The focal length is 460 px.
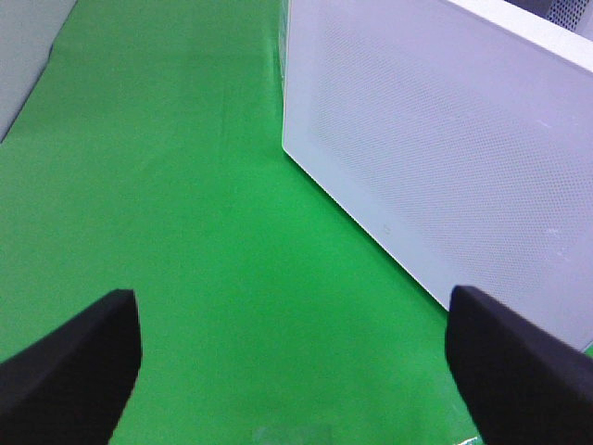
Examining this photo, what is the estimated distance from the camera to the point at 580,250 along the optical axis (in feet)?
0.879

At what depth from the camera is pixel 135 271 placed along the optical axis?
1.372 ft

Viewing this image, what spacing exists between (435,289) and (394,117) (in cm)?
15.5

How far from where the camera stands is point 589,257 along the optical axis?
0.265m

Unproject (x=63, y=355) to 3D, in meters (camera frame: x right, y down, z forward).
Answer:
(-0.042, 0.028, 0.085)

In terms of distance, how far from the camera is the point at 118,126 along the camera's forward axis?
1.823 feet

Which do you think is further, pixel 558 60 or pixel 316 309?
pixel 316 309

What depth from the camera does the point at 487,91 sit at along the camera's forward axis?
0.275 m

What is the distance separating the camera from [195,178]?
500 mm

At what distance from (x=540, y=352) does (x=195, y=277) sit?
1.180 feet

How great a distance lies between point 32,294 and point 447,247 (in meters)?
0.352

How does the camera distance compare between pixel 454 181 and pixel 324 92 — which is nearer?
pixel 454 181

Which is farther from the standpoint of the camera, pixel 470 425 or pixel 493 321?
pixel 470 425

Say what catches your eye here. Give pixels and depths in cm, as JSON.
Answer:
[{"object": "open door", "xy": [436, 158], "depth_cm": 33.0}]

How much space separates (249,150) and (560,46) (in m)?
0.351

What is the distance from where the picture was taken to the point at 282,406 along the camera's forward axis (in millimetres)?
343

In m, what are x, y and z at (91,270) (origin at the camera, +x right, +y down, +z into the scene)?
(-0.184, 0.062, 0.418)

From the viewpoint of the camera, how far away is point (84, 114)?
0.569 meters
